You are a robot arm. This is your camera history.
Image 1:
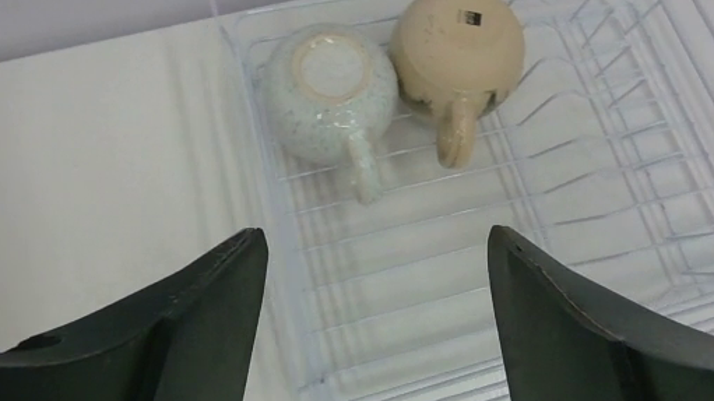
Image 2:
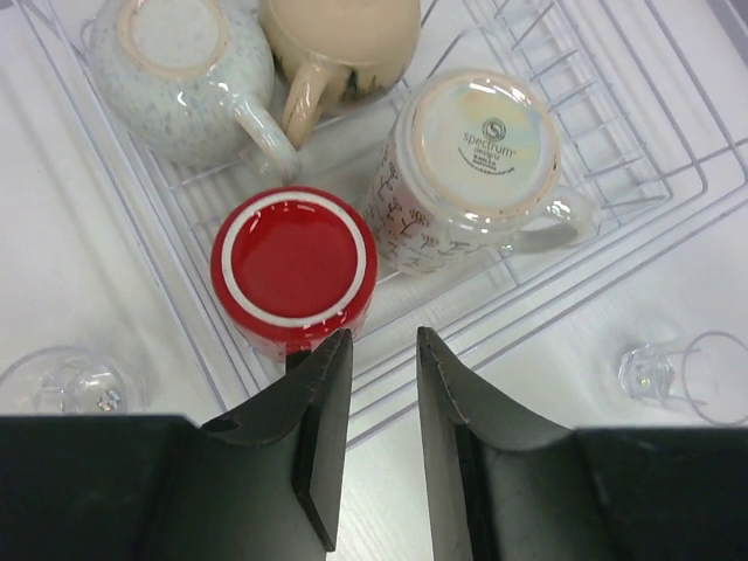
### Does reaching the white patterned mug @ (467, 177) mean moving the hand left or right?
right

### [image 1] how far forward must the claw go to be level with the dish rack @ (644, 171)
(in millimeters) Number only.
232

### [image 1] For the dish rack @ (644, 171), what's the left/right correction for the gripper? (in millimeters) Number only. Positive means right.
239

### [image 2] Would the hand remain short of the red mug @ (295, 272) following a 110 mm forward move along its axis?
no

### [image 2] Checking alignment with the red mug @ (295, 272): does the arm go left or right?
left

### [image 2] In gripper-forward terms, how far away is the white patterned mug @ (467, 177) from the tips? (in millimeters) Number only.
93

